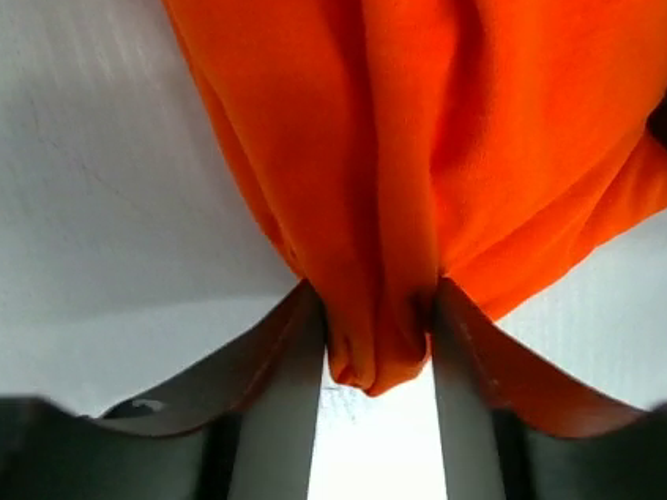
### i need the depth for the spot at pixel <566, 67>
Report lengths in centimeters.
13.5

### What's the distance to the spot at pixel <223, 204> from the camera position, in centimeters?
13.7

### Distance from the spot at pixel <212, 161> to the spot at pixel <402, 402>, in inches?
3.6

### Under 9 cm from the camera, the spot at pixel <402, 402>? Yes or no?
no

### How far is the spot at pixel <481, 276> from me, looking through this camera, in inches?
6.1

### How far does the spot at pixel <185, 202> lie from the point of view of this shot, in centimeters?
13.5

